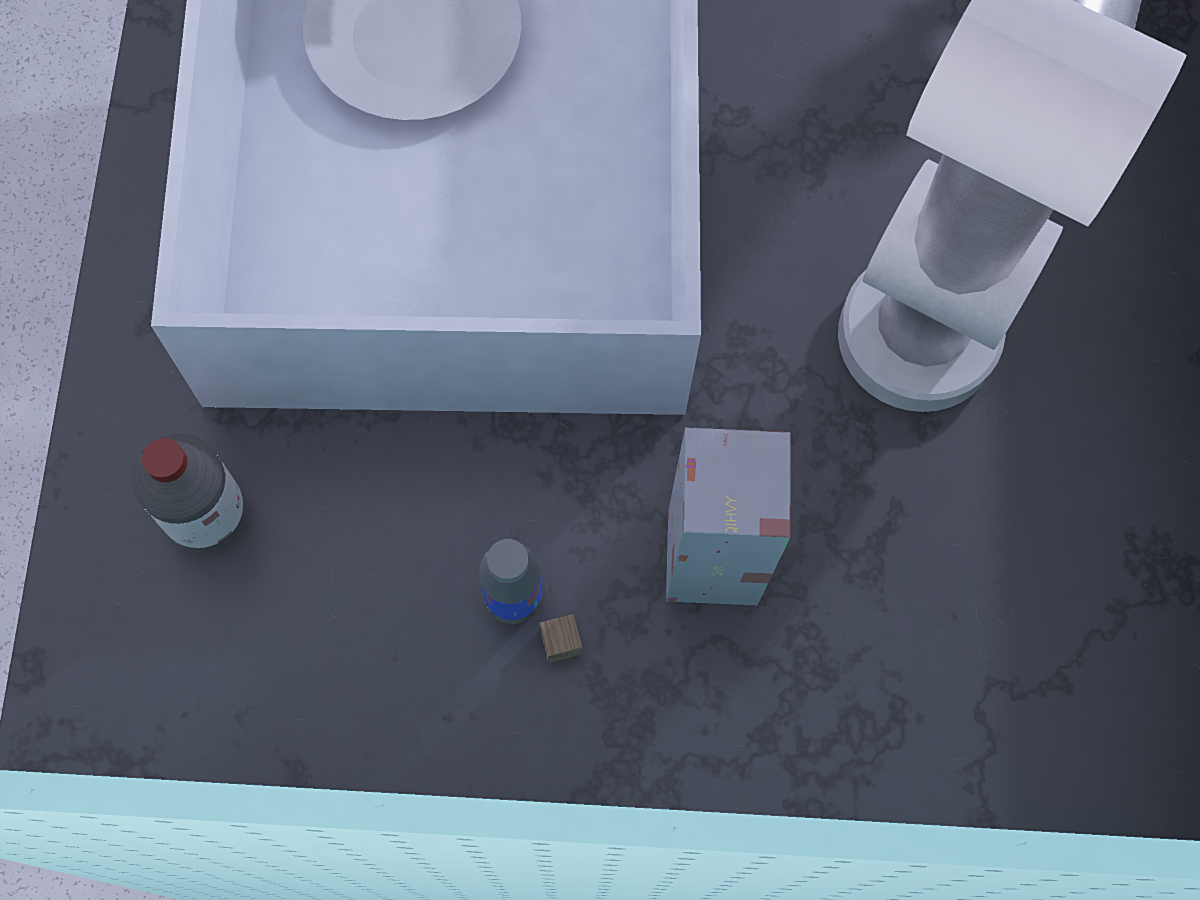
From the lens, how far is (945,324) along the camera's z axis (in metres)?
1.200

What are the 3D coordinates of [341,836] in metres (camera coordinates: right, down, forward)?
(-0.145, 0.217, 0.895)

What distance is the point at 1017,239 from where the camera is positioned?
1017 mm

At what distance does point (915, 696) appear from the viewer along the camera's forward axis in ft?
4.108

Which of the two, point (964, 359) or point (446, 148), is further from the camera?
point (446, 148)

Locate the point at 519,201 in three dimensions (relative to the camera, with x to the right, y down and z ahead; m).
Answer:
(-0.070, -0.215, 1.382)

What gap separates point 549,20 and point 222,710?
0.672 metres

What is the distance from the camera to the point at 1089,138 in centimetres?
82.3

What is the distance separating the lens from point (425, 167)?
1391mm

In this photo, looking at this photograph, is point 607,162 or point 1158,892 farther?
point 607,162

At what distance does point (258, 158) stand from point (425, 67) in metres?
0.169

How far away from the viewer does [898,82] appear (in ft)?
4.690

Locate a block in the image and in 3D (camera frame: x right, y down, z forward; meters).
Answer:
(560, 638), at (-0.031, 0.146, 1.234)

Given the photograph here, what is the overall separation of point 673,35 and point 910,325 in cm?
34.9

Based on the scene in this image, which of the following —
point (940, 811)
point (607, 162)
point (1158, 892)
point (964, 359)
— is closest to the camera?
point (1158, 892)

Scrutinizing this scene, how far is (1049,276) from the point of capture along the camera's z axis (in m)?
1.371

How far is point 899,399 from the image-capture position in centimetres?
130.8

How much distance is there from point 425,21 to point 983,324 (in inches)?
23.28

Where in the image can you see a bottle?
[510,581]
